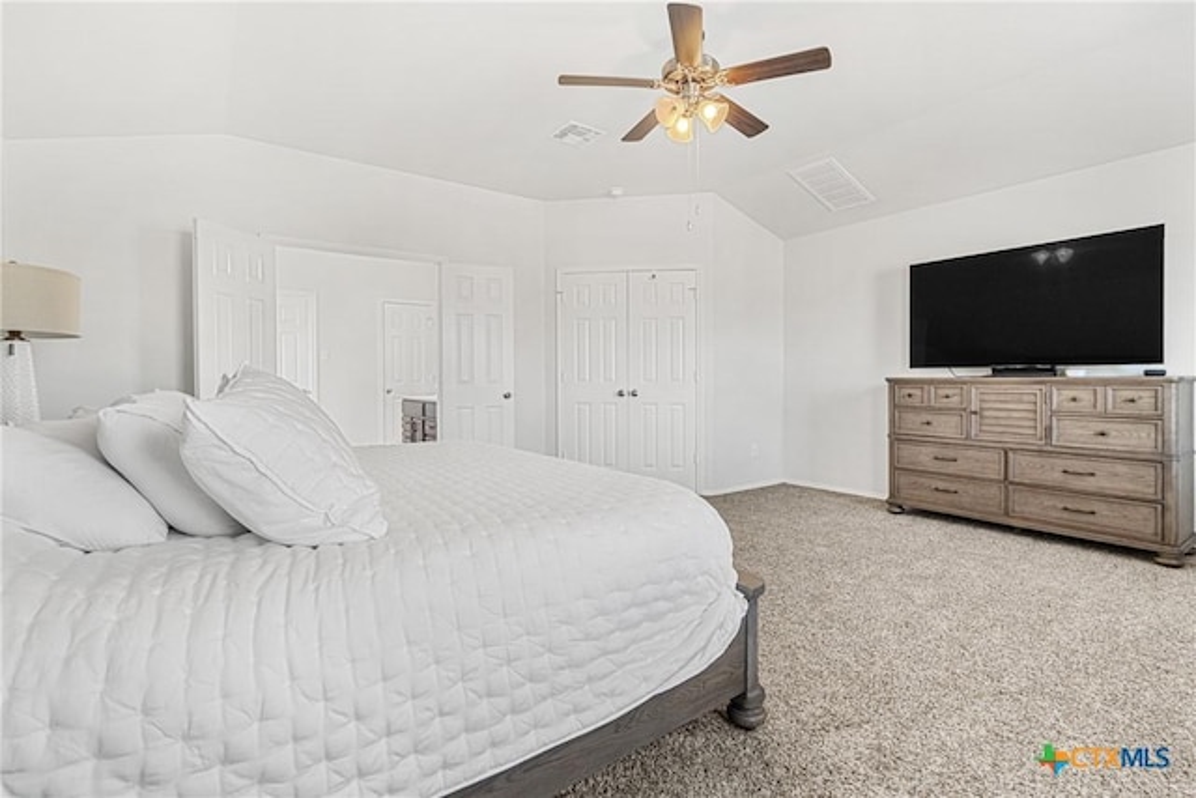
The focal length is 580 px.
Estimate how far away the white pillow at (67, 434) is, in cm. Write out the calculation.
Edges: (25, 427), (106, 465)
Real size ~ 21.2 cm
Apparent size = sqrt((106 - 25)**2 + (465 - 427)**2) = 89 px
Distance = focal length * real size / apparent size = 580 * 21.2 / 89 = 138.2 cm
